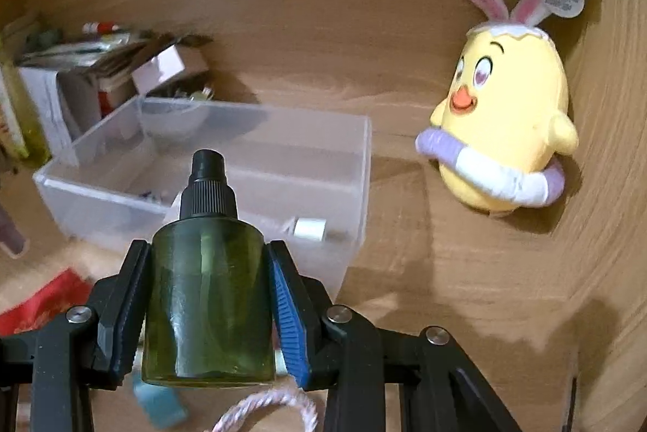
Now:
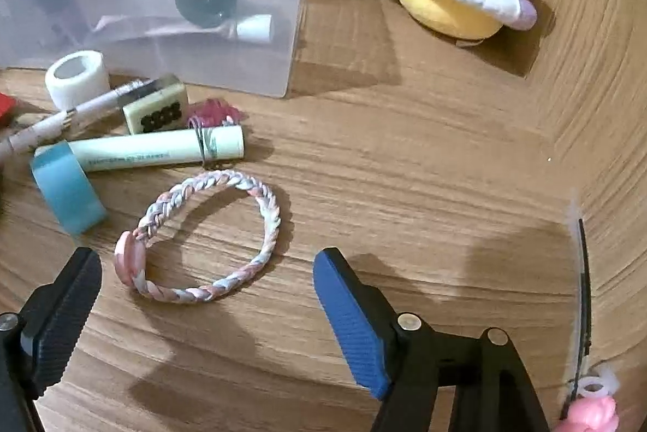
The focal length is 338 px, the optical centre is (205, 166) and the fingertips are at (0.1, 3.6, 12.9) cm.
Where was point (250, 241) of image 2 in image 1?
out of view
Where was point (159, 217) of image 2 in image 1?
[228, 424]
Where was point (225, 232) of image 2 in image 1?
[275, 430]
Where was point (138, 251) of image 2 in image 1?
out of view
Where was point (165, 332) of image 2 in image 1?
out of view
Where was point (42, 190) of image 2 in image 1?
[139, 399]
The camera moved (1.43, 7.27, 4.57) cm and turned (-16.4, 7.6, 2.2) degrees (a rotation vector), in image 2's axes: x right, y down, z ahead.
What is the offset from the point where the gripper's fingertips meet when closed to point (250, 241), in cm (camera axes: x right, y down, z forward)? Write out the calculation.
In image 1: out of view, so can't triangulate
Estimated depth ≈ 13.7 cm
Right of the camera = (x - centre x) × depth / focal length = (250 - 205) × 13.7 / 338 = 1.8 cm
Down from the camera = (y - centre y) × depth / focal length = (241 - 166) × 13.7 / 338 = 3.0 cm
From the fingertips = (right, down, depth) - fingertips = (1.8, 3.0, 13.7) - (0.1, 3.6, 12.9) = (1.7, -0.6, 0.8) cm
Between the fingers? maybe
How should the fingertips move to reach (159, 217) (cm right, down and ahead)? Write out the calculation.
In image 1: (228, 424)
Lens distortion: too large to triangulate
Estimated depth ≈ 13.5 cm
Right of the camera = (x - centre x) × depth / focal length = (159 - 205) × 13.5 / 338 = -1.8 cm
Down from the camera = (y - centre y) × depth / focal length = (217 - 166) × 13.5 / 338 = 2.0 cm
From the fingertips = (right, down, depth) - fingertips = (-1.8, 2.0, 13.5) - (0.1, 3.6, 12.9) = (-1.9, -1.6, 0.6) cm
Between the fingers? maybe
